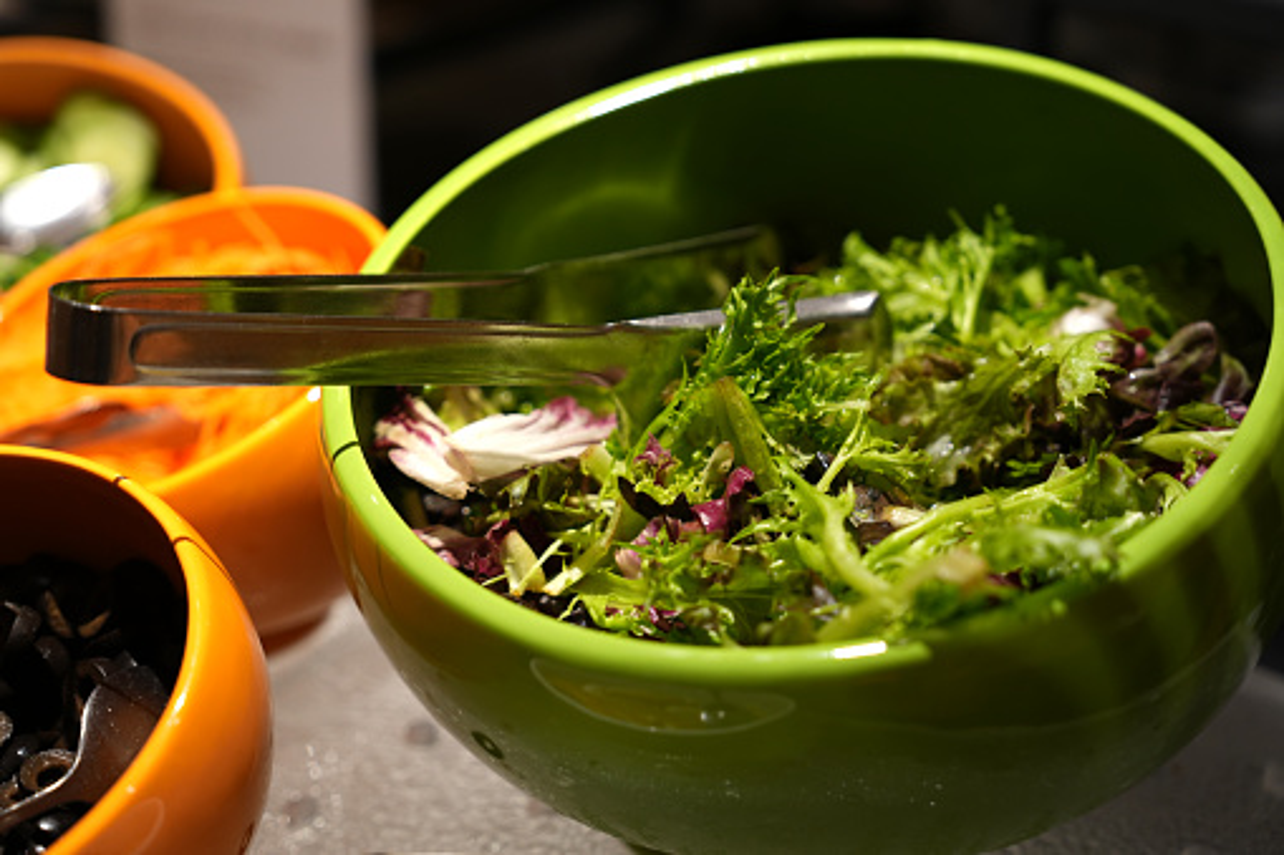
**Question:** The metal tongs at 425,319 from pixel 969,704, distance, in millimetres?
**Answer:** 162 millimetres.

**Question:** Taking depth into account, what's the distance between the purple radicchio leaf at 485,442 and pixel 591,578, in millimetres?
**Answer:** 54 millimetres.

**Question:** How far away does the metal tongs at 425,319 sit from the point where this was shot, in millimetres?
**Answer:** 529 millimetres.

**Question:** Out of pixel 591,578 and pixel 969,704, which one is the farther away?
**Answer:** Pixel 591,578.

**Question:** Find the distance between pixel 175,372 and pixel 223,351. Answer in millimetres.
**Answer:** 12 millimetres.

